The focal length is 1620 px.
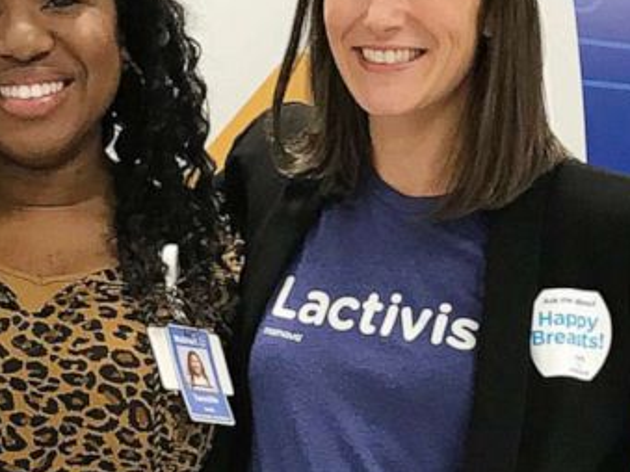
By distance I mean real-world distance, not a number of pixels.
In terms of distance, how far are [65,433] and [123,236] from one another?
0.70 ft

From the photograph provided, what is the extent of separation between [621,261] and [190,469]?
46 cm

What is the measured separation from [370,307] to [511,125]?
21cm

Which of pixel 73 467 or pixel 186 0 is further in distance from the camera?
pixel 186 0

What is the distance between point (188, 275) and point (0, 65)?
27cm

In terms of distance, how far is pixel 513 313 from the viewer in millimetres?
1442

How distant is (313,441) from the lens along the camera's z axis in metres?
1.48

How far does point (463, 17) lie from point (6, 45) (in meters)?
0.43

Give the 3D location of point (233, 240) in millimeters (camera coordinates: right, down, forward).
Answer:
(-84, 5, 1686)

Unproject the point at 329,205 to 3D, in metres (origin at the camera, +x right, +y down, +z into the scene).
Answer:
(0.01, -0.03, 1.59)

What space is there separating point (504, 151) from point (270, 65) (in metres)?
0.52

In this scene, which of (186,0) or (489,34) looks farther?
(186,0)

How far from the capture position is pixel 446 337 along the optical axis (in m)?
1.46

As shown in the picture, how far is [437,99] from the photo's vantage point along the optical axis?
1.49 m

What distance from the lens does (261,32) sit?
1918 mm

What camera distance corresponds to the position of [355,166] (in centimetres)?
157

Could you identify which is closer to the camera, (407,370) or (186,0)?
(407,370)

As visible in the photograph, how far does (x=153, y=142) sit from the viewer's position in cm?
166

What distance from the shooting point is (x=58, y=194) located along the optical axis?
1.63m

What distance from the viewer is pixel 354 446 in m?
1.47

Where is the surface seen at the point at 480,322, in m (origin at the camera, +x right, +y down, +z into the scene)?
(0.15, 0.08, 1.46)
